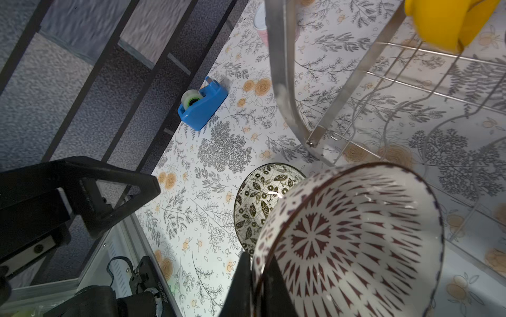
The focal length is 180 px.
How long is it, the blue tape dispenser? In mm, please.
Approximately 116 millimetres.
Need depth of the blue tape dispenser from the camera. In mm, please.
Approximately 405 millimetres.
